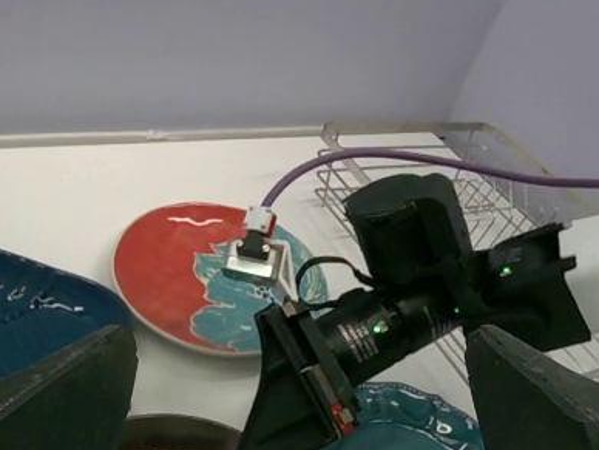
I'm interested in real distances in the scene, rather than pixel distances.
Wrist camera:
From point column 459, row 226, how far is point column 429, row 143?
66.7 centimeters.

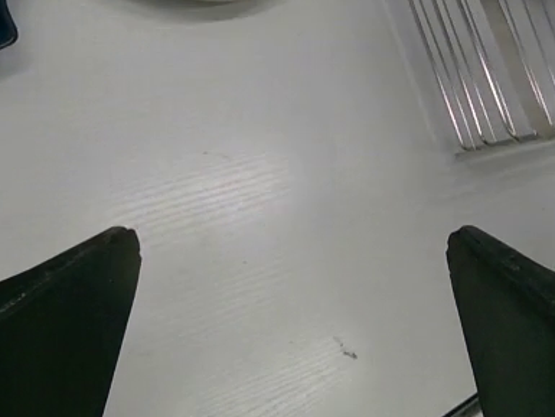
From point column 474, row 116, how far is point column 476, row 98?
1.9 centimeters.

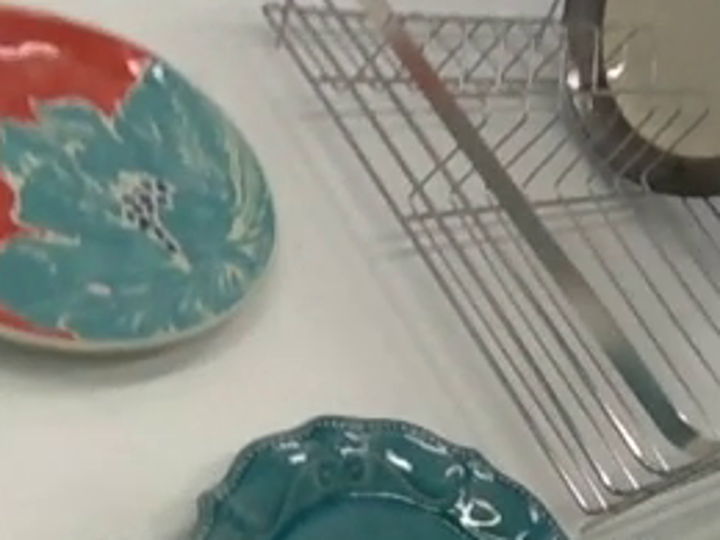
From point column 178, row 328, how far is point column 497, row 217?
26.1 centimeters.

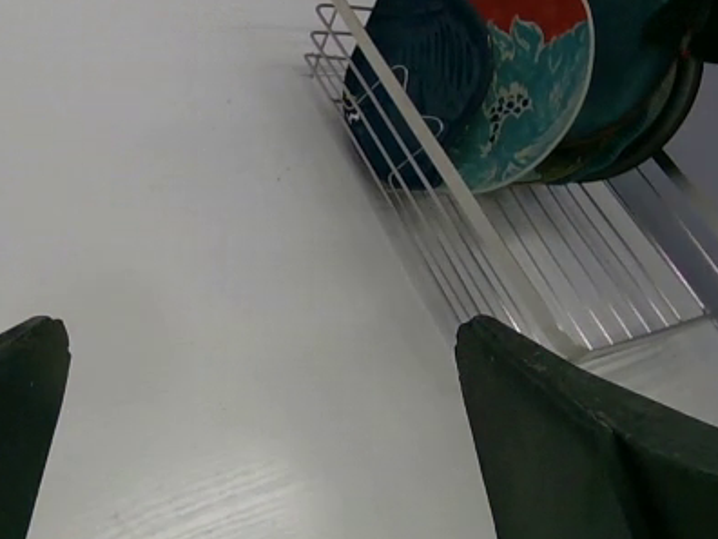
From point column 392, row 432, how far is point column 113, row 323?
20.7 centimeters.

